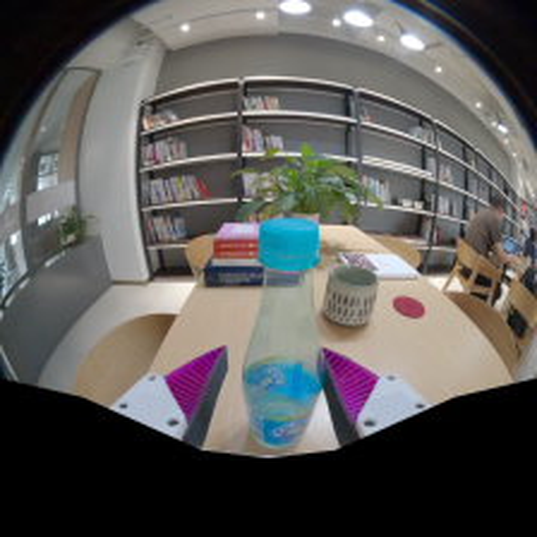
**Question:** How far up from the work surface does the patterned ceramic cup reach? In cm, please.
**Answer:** 9.0

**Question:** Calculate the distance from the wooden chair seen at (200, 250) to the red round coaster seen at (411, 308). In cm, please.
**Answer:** 85.6

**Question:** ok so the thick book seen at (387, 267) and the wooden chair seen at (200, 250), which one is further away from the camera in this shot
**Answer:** wooden chair

